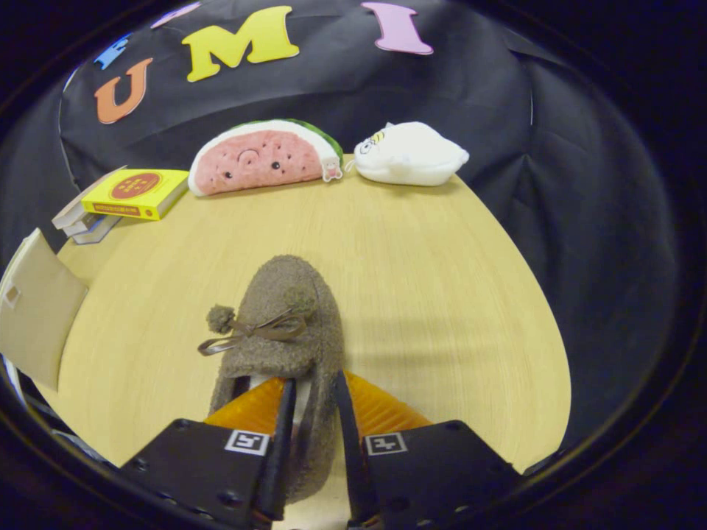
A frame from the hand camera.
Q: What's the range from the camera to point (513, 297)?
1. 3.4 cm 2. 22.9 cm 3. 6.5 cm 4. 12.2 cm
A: 2
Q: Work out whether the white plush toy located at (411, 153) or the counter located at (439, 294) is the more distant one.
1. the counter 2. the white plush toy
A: 2
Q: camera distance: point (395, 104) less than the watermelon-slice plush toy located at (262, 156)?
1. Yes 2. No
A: 2
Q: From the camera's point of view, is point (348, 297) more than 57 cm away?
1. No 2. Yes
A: 1
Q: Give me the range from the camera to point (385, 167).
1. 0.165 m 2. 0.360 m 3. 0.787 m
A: 2
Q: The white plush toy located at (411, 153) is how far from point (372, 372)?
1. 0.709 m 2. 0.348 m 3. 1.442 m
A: 2
